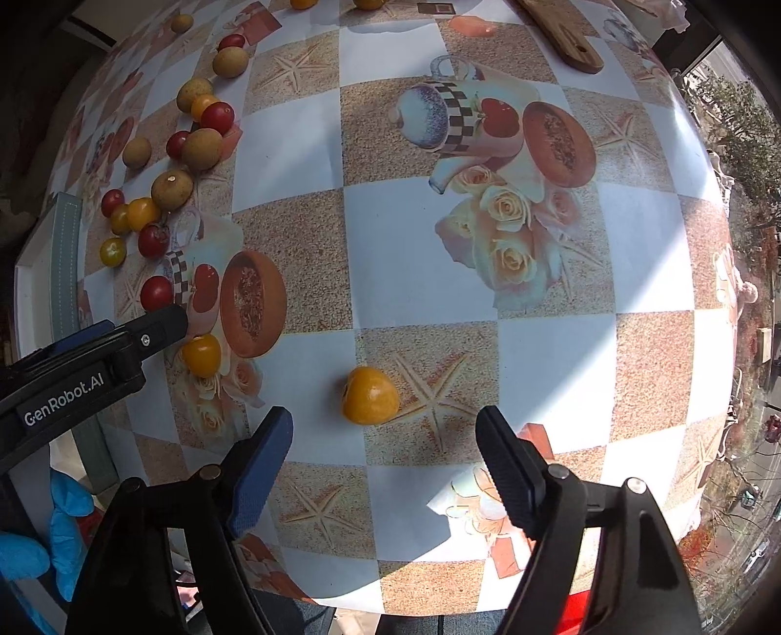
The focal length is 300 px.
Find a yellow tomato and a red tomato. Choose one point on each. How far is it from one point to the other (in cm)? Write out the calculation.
Yellow tomato: at (370, 400), depth ≈ 11.4 cm
Red tomato: at (218, 117), depth ≈ 11.9 cm
Difference in the image plane ≈ 17.3 cm
Depth difference = 11.9 − 11.4 = 0.5 cm
Straight-line distance = √(difference in the image plane² + depth difference²) = √(17.3² + 0.5²) = 17.3 cm
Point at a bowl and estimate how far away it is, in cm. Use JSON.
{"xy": [253, 298], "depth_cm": 13.8}
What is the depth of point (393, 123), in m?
0.12
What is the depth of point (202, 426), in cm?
15.0
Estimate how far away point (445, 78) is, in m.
0.11
